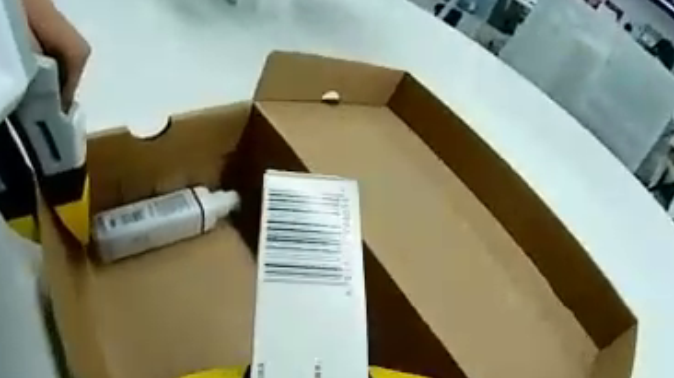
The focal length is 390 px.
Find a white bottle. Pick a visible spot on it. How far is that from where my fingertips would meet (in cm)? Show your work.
Where the fingertips would meet: pixel (324, 354), depth ≈ 12.8 cm
White bottle: pixel (157, 222), depth ≈ 25.5 cm
Ahead = object depth - fingertip depth = 25.5 - 12.8 = 12.7 cm
Right of the fingertips ≈ -10.4 cm
Down from the fingertips ≈ -3.7 cm
Straight-line distance = sqrt(ahead^2 + right^2 + down^2) = sqrt(12.7^2 + (-10.4)^2 + (-3.7)^2) = 16.8 cm
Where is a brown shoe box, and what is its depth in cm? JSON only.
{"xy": [448, 244], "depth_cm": 23.1}
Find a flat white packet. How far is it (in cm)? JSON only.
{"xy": [312, 373], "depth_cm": 8.4}
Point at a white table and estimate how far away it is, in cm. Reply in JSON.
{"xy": [172, 23], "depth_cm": 54.6}
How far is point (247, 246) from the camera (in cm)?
29.3
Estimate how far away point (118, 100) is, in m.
0.387
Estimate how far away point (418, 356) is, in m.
0.181
